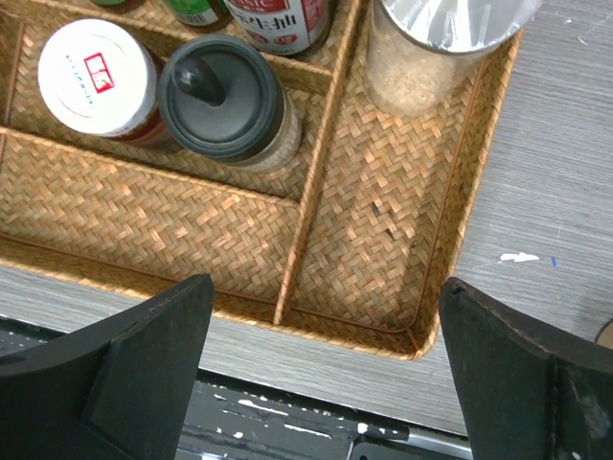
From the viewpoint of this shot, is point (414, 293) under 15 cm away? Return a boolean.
False

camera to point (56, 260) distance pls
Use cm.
31.7 cm

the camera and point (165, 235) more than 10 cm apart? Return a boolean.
True

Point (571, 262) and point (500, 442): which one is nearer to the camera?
Point (500, 442)

